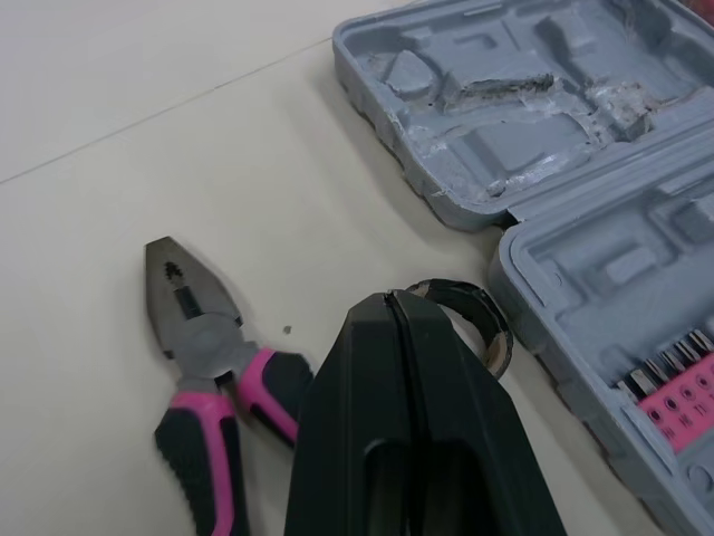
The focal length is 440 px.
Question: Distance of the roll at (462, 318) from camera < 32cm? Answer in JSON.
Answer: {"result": true}

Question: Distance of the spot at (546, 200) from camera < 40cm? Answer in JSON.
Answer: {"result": true}

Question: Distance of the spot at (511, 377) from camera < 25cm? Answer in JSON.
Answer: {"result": true}

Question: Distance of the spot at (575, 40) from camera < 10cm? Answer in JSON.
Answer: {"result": false}

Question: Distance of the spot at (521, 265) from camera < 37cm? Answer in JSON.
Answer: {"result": true}

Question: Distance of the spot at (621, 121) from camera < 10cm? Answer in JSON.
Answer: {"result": false}

